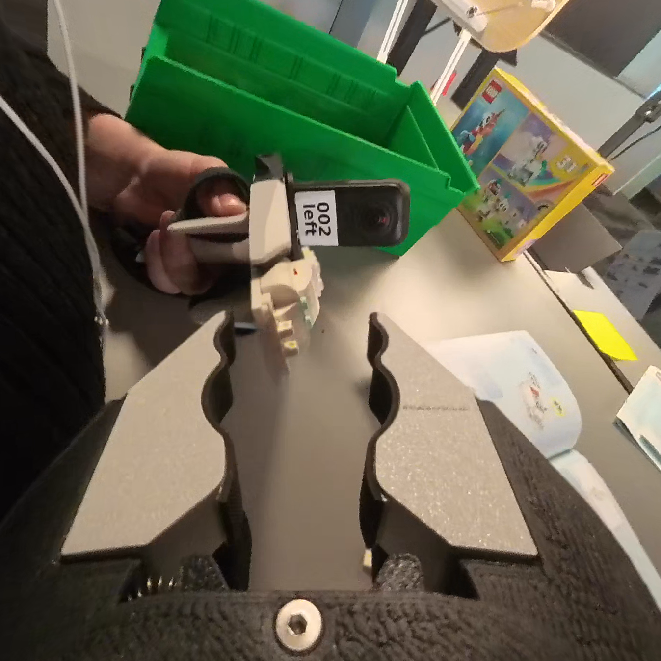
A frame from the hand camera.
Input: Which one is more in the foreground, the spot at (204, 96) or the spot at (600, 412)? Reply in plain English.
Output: Looks like the spot at (204, 96).
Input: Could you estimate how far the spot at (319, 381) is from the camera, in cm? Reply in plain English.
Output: Around 28.9 cm.
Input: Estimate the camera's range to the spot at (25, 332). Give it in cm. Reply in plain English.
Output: It's roughly 10.9 cm from the lens.
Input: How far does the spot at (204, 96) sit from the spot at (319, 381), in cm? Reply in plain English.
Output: About 21.1 cm apart.
